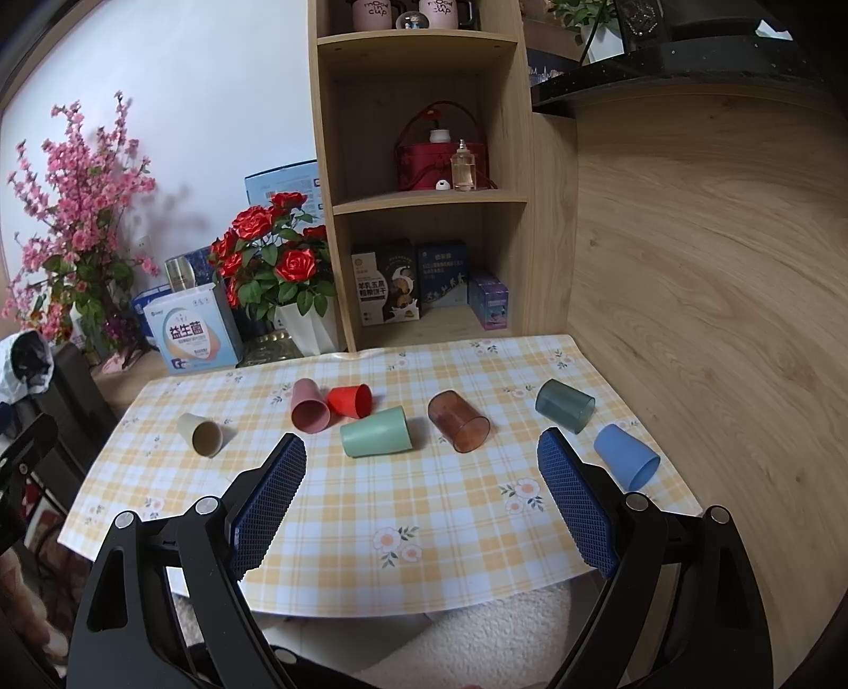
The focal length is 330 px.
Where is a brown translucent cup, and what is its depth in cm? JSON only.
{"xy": [455, 417], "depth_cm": 49.5}
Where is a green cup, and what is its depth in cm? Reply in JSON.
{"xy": [381, 434], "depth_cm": 48.3}
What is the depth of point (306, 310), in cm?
63.4
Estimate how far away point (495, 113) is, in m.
0.654
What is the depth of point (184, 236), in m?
0.880
